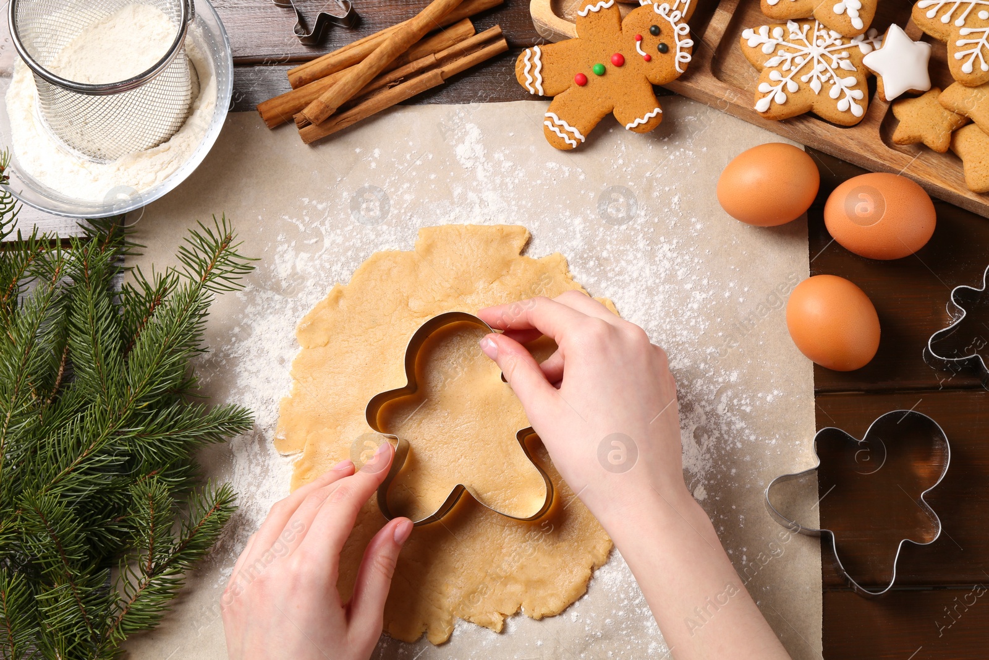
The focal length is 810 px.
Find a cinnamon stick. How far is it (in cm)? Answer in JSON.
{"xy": [316, 88], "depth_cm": 45.4}
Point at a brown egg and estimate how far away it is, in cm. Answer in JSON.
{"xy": [880, 216], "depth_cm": 41.1}
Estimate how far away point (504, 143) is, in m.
0.46
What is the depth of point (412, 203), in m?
0.46
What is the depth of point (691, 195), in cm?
45.3
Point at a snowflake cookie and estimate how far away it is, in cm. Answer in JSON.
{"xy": [809, 70], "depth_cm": 43.2}
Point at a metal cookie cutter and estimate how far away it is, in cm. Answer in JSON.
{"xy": [405, 445], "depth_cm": 41.5}
